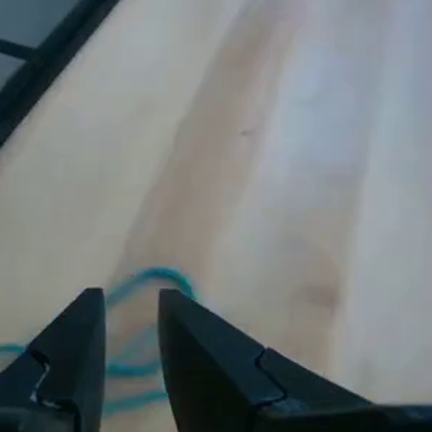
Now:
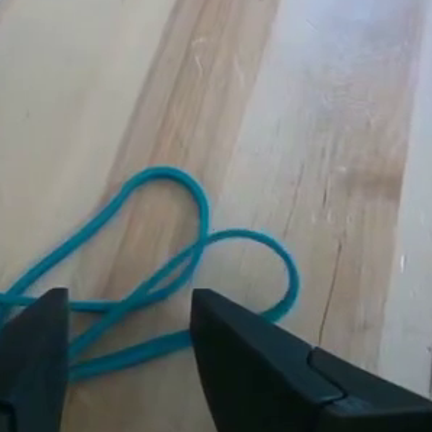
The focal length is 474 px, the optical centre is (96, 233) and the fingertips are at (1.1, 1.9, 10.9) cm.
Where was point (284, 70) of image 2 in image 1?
[260, 196]
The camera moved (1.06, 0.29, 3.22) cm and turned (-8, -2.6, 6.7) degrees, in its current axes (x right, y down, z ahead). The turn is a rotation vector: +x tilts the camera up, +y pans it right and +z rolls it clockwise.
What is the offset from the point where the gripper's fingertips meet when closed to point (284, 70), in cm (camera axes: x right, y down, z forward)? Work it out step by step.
In image 1: (260, 196)
Lens distortion: small
Corrected for the turn = (260, 196) rotated by (8, 2.6, -6.7) degrees = (279, 106)
Parallax in y = 106 - 70 = 36 px
Pixels from centre = 106 - 233 = -127 px
Depth = (focal length · move down - pixels from centre · move ahead) / parallax = (474 · 0.29 - (-127) · 3.22) / 36 = (137.46 - (-408.94)) / 36 = 546.4 / 36 = 15.2 cm
Right of the camera = (x - centre x) · depth / focal length = (284 - 96) · 15.2 / 474 = 6.0 cm
Down from the camera = (y - centre y) · depth / focal length = (70 - 233) · 15.2 / 474 = -5.2 cm
Offset = (right, down, depth) - fingertips = (6.0, -5.2, 15.2) - (1.1, 1.9, 10.9) = (4.9, -7.1, 4.3) cm
Between the fingers? no
